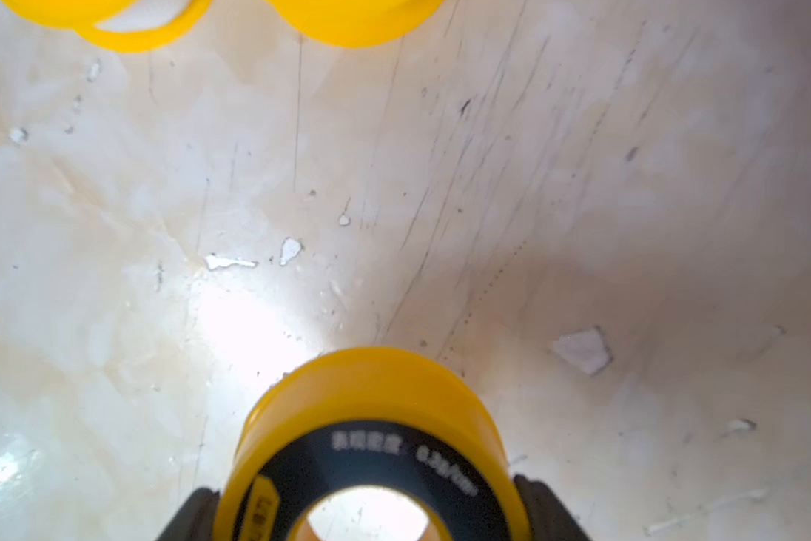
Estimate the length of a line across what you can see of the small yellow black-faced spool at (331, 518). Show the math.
Real size ≈ 4.8 cm
Edges: (216, 518), (526, 518)
Size in pixels = 526 − 216 = 310 px
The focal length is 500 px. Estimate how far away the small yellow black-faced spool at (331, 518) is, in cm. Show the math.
Distance = focal length × real size ÷ size in pixels = 500 × 4.8 ÷ 310 = 7.7 cm
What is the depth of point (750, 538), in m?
0.125
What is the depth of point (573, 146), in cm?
12.2
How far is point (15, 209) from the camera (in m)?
0.148
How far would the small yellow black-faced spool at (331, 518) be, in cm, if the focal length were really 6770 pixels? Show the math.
Distance = focal length × real size ÷ size in pixels = 6770 × 4.8 ÷ 310 = 104.8 cm
